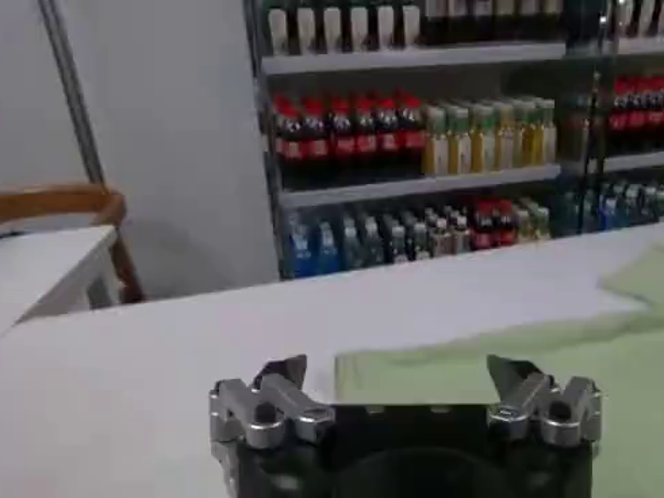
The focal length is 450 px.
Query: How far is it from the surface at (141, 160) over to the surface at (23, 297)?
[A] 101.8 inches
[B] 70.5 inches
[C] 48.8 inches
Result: [C]
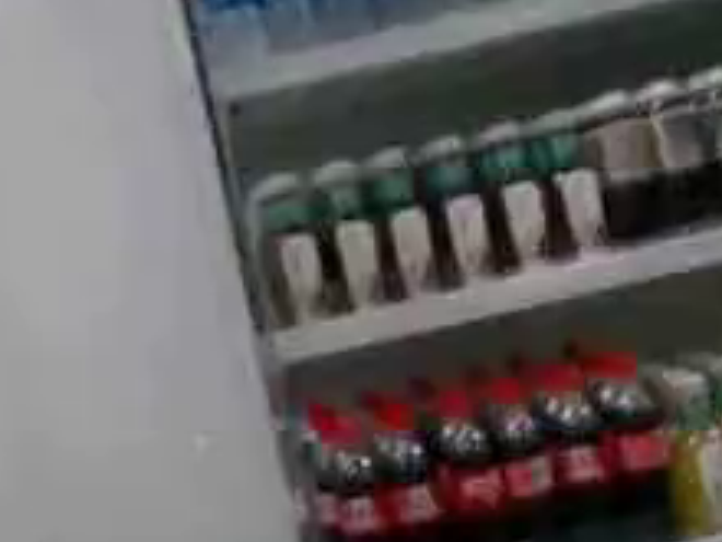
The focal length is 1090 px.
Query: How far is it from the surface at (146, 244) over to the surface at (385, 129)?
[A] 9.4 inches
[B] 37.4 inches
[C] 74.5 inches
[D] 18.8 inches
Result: [D]
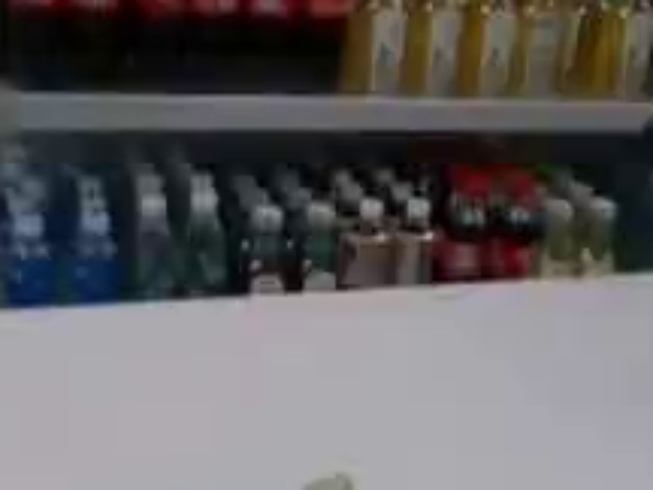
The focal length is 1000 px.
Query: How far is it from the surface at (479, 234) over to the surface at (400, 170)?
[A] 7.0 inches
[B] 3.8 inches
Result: [A]
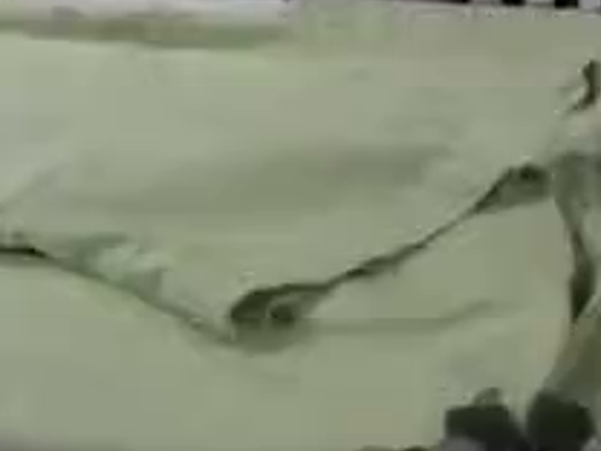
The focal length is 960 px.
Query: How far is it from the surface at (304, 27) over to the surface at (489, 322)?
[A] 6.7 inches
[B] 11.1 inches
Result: [B]
